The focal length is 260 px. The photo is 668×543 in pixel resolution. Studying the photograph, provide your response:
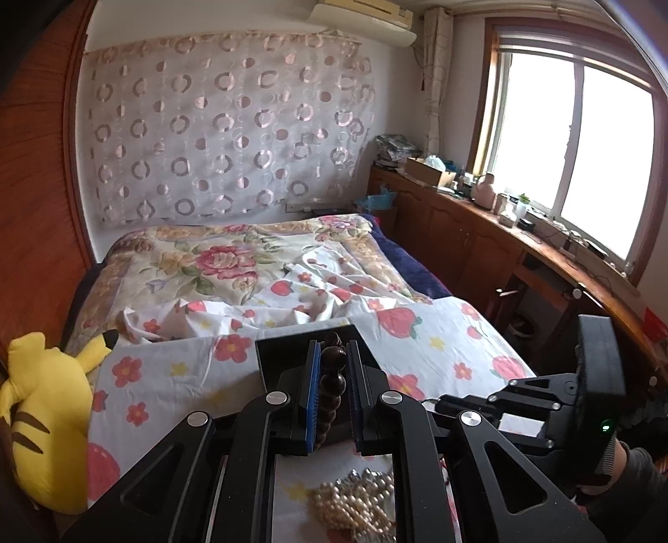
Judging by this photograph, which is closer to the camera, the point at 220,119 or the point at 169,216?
the point at 220,119

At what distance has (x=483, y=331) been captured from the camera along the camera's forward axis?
0.425 m

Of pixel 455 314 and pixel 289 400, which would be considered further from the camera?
pixel 455 314

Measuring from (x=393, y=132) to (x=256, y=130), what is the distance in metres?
1.209

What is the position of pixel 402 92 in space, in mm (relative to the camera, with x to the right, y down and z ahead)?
(615, -1717, 1766)

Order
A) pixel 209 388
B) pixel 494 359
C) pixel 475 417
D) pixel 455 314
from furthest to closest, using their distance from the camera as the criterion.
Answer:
pixel 455 314, pixel 494 359, pixel 209 388, pixel 475 417

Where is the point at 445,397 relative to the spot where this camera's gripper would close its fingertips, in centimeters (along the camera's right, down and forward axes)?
(9.9, 6.5, 6.5)

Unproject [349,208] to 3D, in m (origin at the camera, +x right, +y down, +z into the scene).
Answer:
(0.139, -0.651, 2.137)

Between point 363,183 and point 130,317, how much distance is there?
207.7cm

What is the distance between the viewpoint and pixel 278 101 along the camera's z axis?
1504 millimetres

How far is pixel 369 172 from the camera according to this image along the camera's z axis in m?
2.140

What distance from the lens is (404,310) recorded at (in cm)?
45.0

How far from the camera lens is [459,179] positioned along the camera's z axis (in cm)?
165.5

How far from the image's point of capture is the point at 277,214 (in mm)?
2059

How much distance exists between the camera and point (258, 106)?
1474mm

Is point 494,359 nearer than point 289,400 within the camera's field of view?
No

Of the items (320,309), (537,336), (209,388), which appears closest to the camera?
(209,388)

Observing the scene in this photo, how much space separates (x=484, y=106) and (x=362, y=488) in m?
2.188

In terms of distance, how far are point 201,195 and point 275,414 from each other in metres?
2.018

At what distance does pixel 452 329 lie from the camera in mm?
421

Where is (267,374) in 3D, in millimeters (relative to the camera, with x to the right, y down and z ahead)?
(-82, 112, 299)

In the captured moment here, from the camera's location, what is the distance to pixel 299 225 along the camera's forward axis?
1340mm

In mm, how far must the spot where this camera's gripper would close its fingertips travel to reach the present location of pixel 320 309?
647

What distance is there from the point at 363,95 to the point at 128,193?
2.001m

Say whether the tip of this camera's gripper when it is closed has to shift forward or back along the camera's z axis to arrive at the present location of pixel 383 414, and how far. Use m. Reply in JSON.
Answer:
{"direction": "back", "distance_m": 0.058}

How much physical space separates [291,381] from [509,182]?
2.082 m

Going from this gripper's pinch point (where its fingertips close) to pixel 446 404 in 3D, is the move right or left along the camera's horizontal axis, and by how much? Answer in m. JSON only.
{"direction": "right", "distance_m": 0.096}
